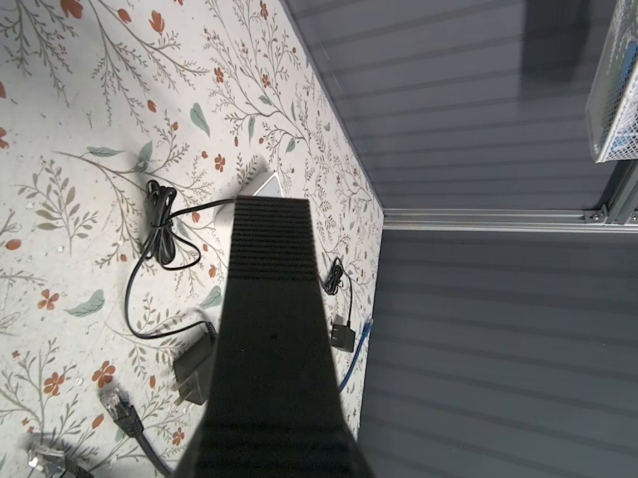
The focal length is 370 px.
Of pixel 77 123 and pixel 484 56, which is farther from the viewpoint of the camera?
pixel 484 56

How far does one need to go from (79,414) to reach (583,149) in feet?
2.621

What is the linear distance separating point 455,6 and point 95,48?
0.441m

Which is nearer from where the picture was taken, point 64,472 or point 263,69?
point 64,472

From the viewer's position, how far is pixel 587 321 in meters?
0.817

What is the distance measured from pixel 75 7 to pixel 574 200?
91.7 centimetres

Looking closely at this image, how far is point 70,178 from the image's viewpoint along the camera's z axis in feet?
0.726

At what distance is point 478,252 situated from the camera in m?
0.935

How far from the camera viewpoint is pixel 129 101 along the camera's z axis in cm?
26.0

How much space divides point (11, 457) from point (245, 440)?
232 mm

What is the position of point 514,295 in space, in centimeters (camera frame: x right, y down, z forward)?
(40.9, 11.0, 87.6)

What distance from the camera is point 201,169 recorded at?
0.336 meters

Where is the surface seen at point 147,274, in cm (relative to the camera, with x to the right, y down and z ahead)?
(-13.7, 2.6, 28.3)

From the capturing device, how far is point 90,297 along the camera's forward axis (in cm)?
23.9

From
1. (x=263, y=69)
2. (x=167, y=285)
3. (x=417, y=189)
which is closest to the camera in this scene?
(x=167, y=285)

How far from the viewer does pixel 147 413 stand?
290 millimetres

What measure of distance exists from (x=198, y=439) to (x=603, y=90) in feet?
1.903

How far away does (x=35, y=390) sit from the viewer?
8.21 inches

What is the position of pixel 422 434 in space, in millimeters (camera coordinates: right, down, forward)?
(204, 374, 833)

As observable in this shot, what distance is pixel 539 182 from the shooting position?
2.629 feet

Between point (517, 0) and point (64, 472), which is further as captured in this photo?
point (517, 0)

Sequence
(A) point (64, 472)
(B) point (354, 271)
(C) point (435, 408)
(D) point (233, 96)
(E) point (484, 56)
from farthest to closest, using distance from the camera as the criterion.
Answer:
1. (C) point (435, 408)
2. (B) point (354, 271)
3. (E) point (484, 56)
4. (D) point (233, 96)
5. (A) point (64, 472)

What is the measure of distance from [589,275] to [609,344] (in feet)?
0.420
